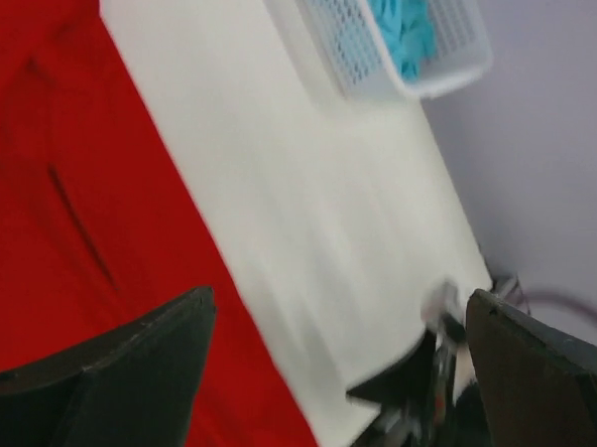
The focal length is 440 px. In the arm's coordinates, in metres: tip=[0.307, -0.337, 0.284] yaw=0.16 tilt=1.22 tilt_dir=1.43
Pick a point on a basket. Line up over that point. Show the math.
Basket: at (347, 32)
Spot straight below the gripper: (128, 325)
Error right in the picture ≈ 0.190 m
Error up in the picture ≈ 0.341 m
Picture right, in the arm's axes = (cos(yaw), sin(yaw)) = (cos(0.16), sin(0.16)) = (0.987, 0.159)
Picture up, in the arm's axes = (-sin(yaw), cos(yaw)) = (-0.159, 0.987)
Move = error right × picture right + error up × picture up = 0.190 × (0.987, 0.159) + 0.341 × (-0.159, 0.987) = (0.133, 0.367) m
New position = tip + move = (0.307, -0.337) + (0.133, 0.367) = (0.440, 0.030) m
Length of the move = √(0.133² + 0.367²) = 0.390 m
Lined up before moving (within 0.02 m)? 0.390 ≥ 0.02, so no
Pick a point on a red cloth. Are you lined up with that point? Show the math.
Red cloth: at (55, 239)
Spot straight below the gripper: (128, 325)
Error right in the picture ≈ -0.060 m
Error up in the picture ≈ 0.062 m
Picture right, in the arm's axes = (cos(yaw), sin(yaw)) = (cos(0.16), sin(0.16)) = (0.987, 0.159)
Picture up, in the arm's axes = (-sin(yaw), cos(yaw)) = (-0.159, 0.987)
Move = error right × picture right + error up × picture up = -0.060 × (0.987, 0.159) + 0.062 × (-0.159, 0.987) = (-0.069, 0.052) m
New position = tip + move = (0.307, -0.337) + (-0.069, 0.052) = (0.238, -0.285) m
Length of the move = √((-0.069)² + 0.052²) = 0.086 m
Lined up (within 0.02 m)? 0.086 ≥ 0.02, so no
